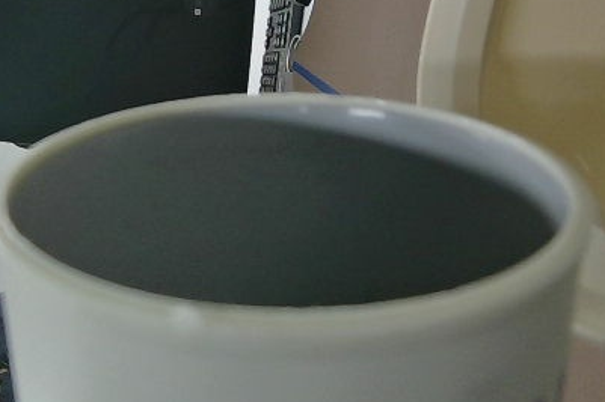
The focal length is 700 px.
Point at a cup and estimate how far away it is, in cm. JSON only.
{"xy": [269, 282], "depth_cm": 14.1}
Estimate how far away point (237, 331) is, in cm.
7.1
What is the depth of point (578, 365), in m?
0.317
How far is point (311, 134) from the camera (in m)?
0.139
